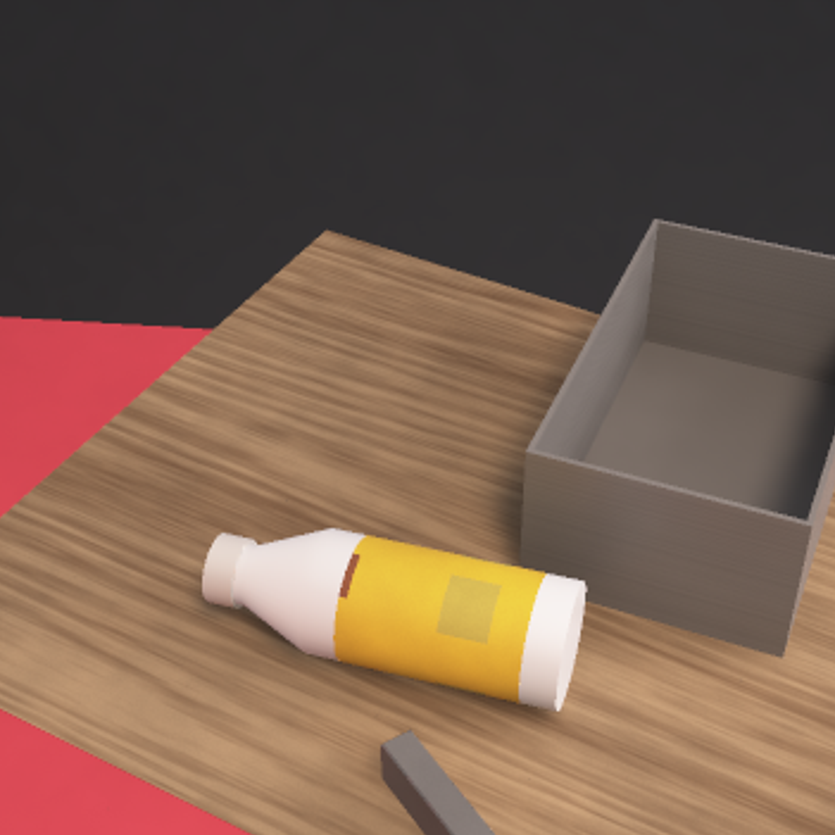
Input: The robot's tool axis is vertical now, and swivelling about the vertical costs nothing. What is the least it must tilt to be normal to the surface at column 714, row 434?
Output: 0°.
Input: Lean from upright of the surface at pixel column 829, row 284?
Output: 0°.
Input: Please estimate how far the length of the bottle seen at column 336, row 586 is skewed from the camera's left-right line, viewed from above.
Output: 17°.
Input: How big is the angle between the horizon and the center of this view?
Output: 39°.
